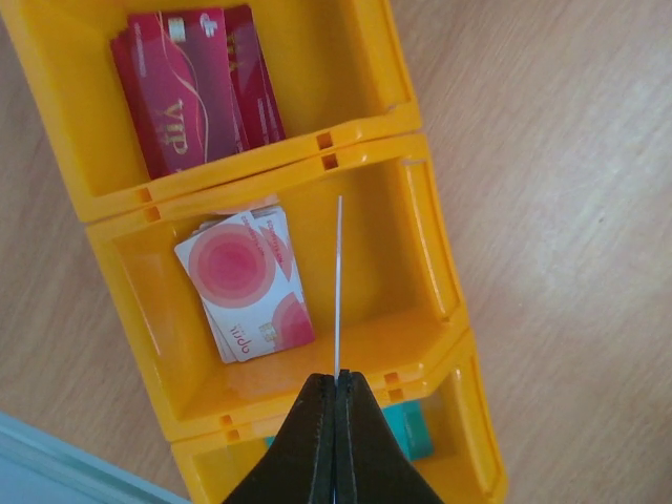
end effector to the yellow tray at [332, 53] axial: 206 mm
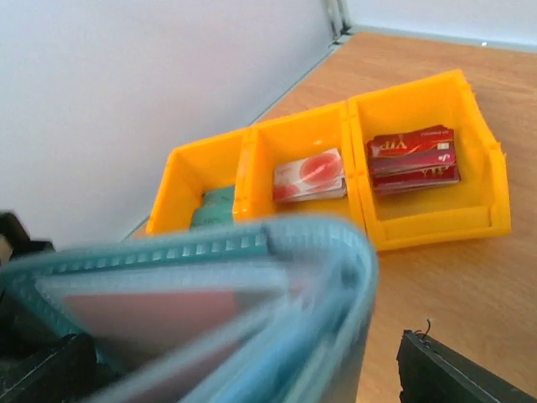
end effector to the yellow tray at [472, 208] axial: 236 mm
